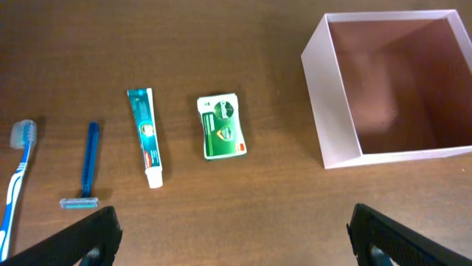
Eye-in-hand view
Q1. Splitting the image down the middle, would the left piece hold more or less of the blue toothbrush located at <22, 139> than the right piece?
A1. more

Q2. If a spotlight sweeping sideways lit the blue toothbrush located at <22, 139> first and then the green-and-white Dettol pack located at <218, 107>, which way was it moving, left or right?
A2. right

